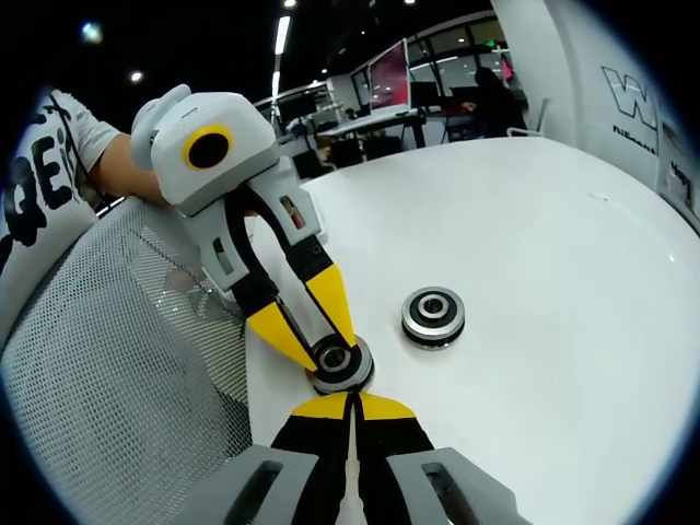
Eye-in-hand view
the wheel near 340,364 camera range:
0.13m
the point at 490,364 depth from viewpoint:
0.12m
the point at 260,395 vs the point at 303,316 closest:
the point at 260,395
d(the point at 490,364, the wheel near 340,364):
0.09m
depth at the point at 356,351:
0.13m
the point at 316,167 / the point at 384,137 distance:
1.43m
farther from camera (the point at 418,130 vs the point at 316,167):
the point at 316,167
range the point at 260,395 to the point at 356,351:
0.08m
